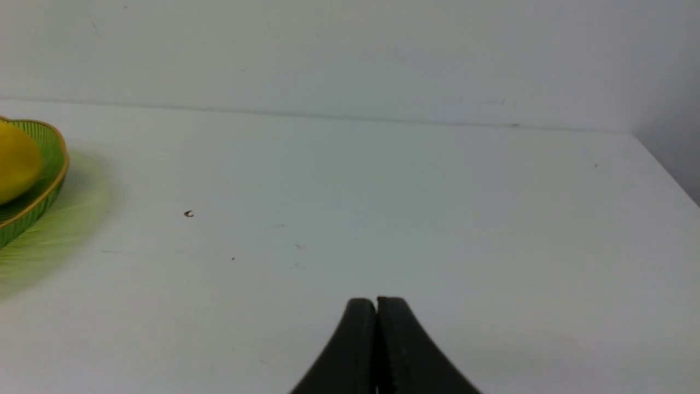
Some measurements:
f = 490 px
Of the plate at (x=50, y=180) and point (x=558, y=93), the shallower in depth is the plate at (x=50, y=180).
